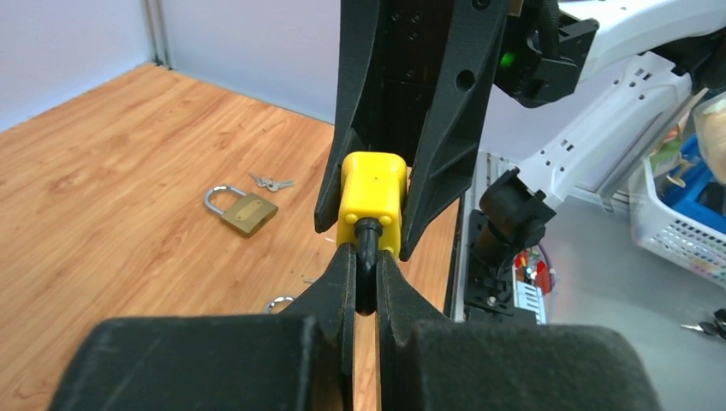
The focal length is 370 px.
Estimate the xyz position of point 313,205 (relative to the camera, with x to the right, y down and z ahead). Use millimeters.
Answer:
(-88, -7, 582)

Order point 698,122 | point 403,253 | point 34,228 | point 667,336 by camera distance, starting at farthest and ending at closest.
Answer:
point 698,122
point 667,336
point 34,228
point 403,253

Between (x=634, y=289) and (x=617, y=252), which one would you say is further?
(x=617, y=252)

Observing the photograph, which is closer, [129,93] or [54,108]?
[54,108]

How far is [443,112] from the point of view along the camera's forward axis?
0.518 feet

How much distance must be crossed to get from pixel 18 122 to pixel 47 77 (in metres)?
0.089

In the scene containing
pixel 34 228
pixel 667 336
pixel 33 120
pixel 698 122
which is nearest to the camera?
pixel 34 228

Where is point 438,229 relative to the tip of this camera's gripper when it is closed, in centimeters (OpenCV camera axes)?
(11.3, 1.5, 45.2)

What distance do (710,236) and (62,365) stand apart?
879 mm

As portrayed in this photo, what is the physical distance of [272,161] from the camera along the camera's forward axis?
634mm

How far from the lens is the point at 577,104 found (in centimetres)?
68.8

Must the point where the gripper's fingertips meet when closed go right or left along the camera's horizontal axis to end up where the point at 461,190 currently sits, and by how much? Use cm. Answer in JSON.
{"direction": "right", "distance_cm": 5.0}

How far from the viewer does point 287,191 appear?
59.0 cm

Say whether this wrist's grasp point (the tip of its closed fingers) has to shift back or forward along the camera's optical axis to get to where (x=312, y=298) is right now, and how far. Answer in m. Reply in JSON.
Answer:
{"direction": "back", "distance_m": 0.060}

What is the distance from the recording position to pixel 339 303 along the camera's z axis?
0.086 metres

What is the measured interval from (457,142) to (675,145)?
0.719 metres

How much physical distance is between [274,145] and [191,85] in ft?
0.833

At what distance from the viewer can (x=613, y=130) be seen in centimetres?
41.6

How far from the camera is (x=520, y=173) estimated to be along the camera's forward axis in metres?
0.473

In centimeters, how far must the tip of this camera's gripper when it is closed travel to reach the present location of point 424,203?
3.4

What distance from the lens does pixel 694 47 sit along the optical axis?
1.218 ft

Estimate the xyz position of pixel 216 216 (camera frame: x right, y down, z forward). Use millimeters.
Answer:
(-217, 10, 522)

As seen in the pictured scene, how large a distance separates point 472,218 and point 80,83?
74.2 cm

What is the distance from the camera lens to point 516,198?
471 mm

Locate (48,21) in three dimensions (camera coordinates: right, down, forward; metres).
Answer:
(-0.512, -0.299, 0.583)

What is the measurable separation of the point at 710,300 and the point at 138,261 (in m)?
0.876

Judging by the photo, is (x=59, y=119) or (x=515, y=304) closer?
(x=515, y=304)
